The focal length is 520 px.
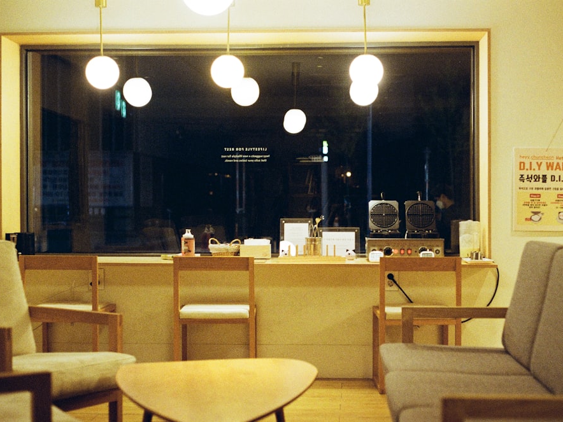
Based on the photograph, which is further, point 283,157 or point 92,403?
point 283,157

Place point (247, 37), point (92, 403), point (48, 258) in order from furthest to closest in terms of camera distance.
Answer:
point (247, 37) > point (48, 258) > point (92, 403)

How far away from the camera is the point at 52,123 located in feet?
13.5

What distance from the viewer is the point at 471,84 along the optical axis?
387 centimetres

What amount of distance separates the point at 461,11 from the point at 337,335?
240 centimetres

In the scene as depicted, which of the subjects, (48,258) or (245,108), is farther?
(245,108)

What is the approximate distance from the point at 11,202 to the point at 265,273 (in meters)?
1.94

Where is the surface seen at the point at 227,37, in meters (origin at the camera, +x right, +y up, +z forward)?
(-0.37, 1.18, 3.58)

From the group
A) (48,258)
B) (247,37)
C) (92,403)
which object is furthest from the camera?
(247,37)

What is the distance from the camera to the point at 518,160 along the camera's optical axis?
352 cm

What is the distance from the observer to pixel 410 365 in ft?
7.21

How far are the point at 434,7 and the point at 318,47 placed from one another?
0.86 metres

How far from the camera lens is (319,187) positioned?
13.2ft

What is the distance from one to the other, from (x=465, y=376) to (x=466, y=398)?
788 millimetres

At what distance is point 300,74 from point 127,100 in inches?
51.2

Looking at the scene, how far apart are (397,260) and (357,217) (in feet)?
3.36

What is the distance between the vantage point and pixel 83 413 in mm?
2994

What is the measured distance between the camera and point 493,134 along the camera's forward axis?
355 centimetres

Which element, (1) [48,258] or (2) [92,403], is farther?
(1) [48,258]

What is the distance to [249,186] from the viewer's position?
13.2 ft

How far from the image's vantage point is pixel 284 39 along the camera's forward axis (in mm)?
3796

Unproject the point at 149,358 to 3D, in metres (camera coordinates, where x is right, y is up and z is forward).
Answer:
(-0.94, -1.05, 3.75)

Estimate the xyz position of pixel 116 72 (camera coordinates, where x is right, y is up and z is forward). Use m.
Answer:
(-1.03, 0.87, 3.31)
